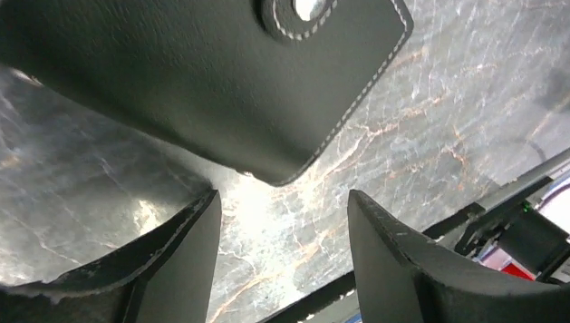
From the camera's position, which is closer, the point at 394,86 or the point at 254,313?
the point at 394,86

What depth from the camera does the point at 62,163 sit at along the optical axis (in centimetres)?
10.6

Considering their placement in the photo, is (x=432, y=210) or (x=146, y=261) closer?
(x=146, y=261)

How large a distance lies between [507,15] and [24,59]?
0.705 feet

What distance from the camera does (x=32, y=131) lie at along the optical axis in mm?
97

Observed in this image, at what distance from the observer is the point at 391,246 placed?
0.089 m

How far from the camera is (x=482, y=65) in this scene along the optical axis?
0.217 metres

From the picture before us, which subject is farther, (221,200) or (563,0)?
(563,0)

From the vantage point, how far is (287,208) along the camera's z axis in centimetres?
18.7

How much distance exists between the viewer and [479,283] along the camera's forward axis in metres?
0.063

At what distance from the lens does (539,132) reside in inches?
14.68

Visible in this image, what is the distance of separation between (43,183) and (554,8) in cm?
27.4

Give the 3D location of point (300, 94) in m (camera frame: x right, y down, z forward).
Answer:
(0.005, -0.020, 0.118)

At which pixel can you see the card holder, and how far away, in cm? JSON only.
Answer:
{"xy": [169, 39], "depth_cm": 8.5}

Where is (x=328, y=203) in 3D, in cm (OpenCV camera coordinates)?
(2.3, 2.2, 20.8)

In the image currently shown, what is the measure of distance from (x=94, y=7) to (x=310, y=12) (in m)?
0.049

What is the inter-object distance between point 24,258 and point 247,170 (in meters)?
0.072

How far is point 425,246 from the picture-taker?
0.090m
